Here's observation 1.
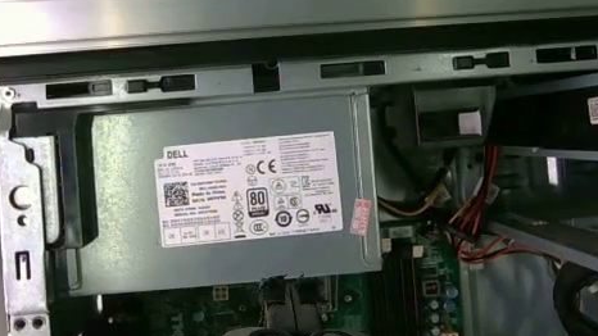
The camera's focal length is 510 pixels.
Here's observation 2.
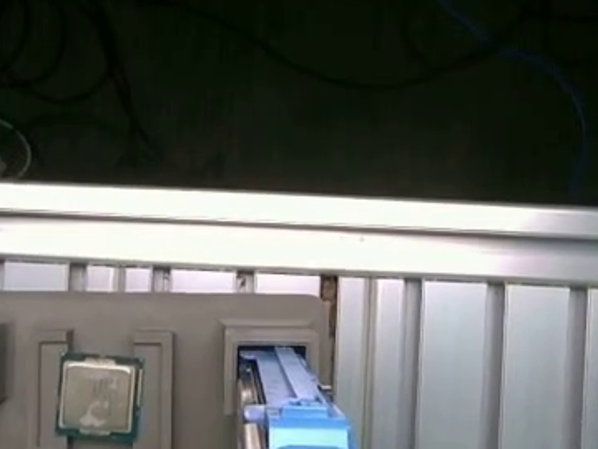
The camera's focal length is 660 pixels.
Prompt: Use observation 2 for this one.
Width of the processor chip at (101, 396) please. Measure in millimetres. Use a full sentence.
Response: The processor chip at (101, 396) is approximately 36 mm in width.

